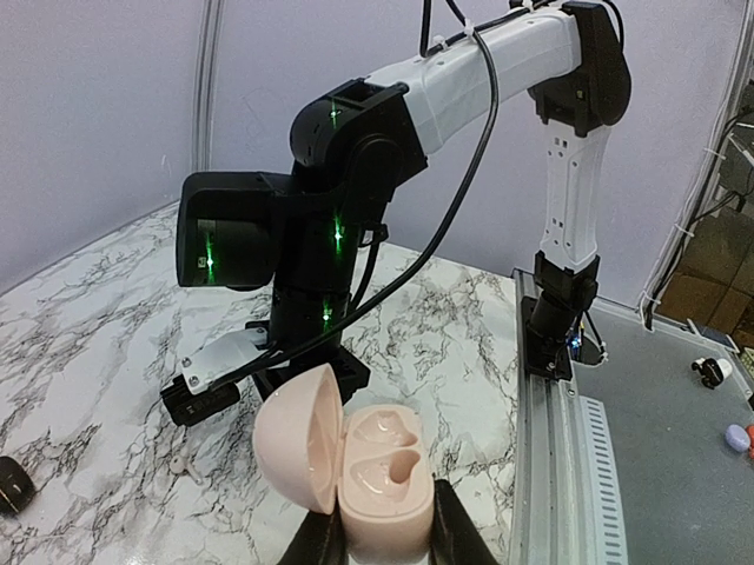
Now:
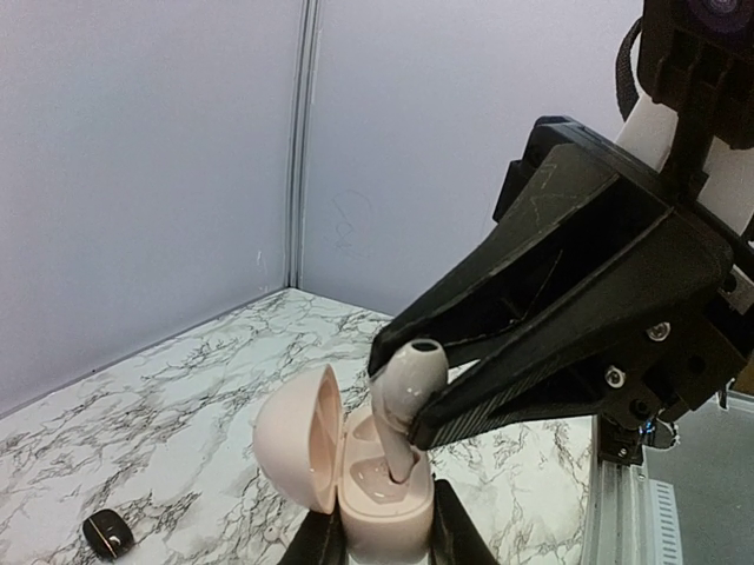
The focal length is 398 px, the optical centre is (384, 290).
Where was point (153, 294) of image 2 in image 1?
[49, 208]
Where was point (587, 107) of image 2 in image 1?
hidden
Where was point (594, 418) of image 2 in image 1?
[519, 329]
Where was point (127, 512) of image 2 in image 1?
[26, 456]
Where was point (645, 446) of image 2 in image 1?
[572, 361]
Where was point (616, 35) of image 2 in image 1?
out of view
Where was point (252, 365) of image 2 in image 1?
[154, 276]
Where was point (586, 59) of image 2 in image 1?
out of view
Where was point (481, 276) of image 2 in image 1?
moved
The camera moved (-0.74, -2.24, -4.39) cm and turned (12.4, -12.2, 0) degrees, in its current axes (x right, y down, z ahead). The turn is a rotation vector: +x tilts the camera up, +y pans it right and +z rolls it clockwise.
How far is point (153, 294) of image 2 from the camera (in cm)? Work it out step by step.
In image 1: (49, 208)
Lens distortion: too large to triangulate
Estimated depth ≈ 63.9 cm
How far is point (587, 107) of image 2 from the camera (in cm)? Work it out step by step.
In image 1: hidden, so can't triangulate
Estimated depth ≈ 60.1 cm
